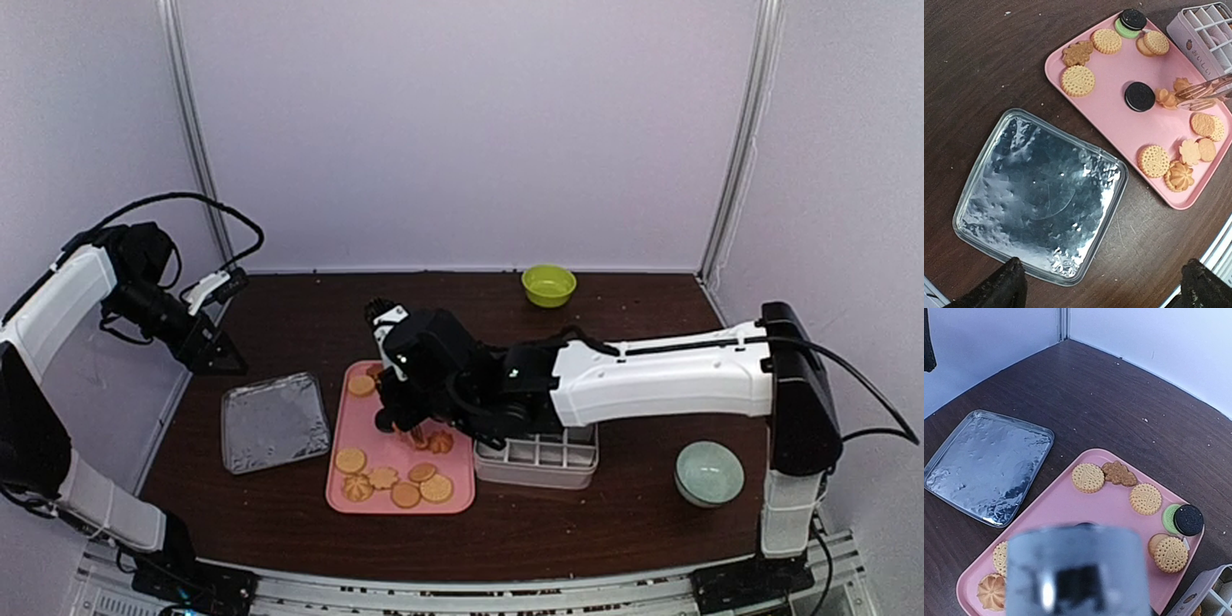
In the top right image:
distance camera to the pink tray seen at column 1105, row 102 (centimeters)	30
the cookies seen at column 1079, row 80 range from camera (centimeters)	29
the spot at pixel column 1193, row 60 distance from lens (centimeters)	33
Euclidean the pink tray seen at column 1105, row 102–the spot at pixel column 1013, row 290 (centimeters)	26
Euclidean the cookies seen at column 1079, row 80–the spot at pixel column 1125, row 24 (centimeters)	14
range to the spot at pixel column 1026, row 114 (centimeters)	28
